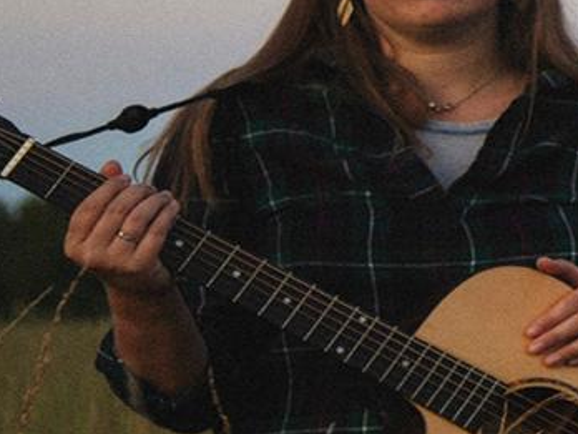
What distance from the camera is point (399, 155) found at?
3131mm

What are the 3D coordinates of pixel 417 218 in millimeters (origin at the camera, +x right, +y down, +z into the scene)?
(271, 4, 3112)

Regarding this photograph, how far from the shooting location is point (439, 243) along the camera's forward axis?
308 cm

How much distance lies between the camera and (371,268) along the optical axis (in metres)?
3.05

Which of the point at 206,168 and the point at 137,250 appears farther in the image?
the point at 206,168

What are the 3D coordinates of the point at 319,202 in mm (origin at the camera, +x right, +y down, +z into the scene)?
(65, -32, 3136)

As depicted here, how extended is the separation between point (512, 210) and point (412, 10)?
0.48 m

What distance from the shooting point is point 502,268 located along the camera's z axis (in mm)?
2879

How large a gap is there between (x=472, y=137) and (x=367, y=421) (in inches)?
27.0

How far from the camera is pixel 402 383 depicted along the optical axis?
2810 millimetres

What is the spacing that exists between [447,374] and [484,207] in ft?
1.60

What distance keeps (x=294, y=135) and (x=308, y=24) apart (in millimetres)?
346

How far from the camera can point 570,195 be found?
3.18 meters

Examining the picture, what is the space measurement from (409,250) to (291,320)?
359 millimetres

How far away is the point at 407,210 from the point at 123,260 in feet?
2.34

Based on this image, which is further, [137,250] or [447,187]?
[447,187]

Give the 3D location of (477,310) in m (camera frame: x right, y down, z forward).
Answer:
(0.36, 0.18, 2.85)

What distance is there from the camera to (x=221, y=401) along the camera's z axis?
3127 mm

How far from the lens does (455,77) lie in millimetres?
3311

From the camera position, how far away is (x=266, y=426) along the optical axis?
10.1 ft

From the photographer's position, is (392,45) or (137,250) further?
(392,45)
